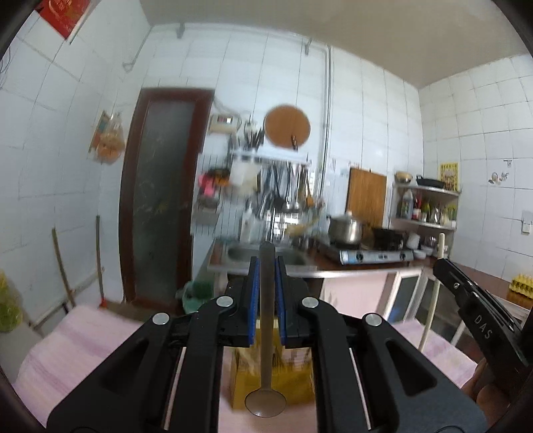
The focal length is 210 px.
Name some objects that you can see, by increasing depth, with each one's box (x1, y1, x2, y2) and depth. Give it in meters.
- yellow box: [230, 332, 314, 410]; 0.228 m
- gas stove: [318, 240, 414, 265]; 1.157 m
- metal sink: [226, 245, 312, 266]; 1.199 m
- silver cooking pot: [326, 211, 363, 244]; 1.240 m
- brown framed door: [119, 88, 214, 312]; 1.376 m
- round wooden cutting board: [264, 105, 310, 149]; 1.483 m
- wooden cutting board: [346, 168, 386, 227]; 1.663 m

